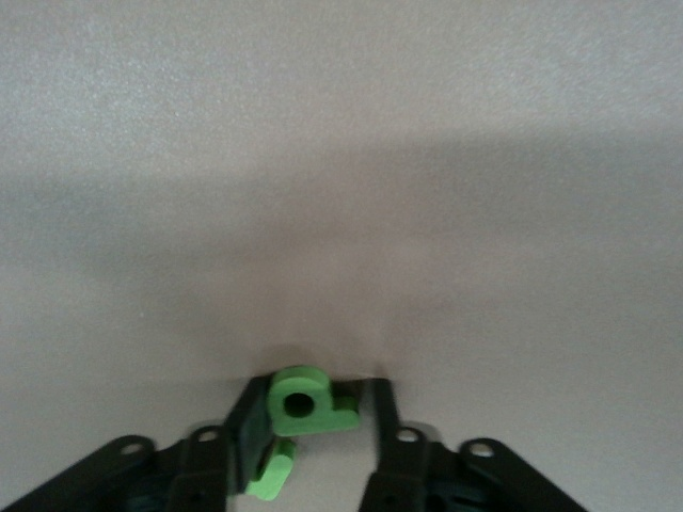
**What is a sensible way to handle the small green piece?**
Grip its sides gently but firmly

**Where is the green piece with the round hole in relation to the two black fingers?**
Between their tips

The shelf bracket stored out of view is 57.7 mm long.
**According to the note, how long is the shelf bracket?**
The shelf bracket is 57.7 mm long.

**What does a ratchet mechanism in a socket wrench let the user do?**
It lets the user turn a fastener in one direction while swinging the handle back without removing the wrench.

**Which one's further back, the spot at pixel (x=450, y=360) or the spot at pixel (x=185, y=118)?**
The spot at pixel (x=450, y=360)

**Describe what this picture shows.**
Two black gripper fingers at the bottom of the view are around a small green piece with a round hole, against a plain greyish surface.

